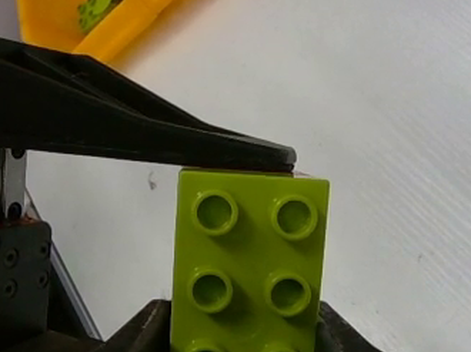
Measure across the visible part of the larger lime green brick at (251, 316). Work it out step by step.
True size: about 3.0 cm
Endpoints: (172, 312), (316, 321)
Apparent size = sqrt((316 - 172)^2 + (321 - 312)^2) = 144 px
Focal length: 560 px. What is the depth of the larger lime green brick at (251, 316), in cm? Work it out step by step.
Depth = focal length * true size / apparent size = 560 * 3.0 / 144 = 11.7 cm
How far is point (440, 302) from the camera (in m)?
0.33
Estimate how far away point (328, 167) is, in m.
0.38
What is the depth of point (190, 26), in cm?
48.6
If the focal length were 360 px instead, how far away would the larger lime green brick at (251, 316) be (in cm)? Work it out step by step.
Depth = focal length * true size / apparent size = 360 * 3.0 / 144 = 7.5 cm
